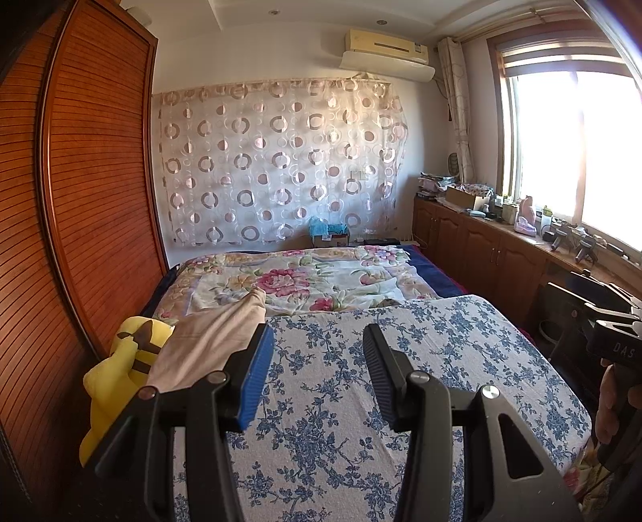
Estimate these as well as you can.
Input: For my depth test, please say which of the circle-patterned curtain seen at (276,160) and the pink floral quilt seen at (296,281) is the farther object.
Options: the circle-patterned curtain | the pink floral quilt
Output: the circle-patterned curtain
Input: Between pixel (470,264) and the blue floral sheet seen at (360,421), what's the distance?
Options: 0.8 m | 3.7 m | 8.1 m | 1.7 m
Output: 1.7 m
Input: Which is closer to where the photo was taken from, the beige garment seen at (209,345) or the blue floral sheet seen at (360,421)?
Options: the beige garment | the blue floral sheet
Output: the blue floral sheet
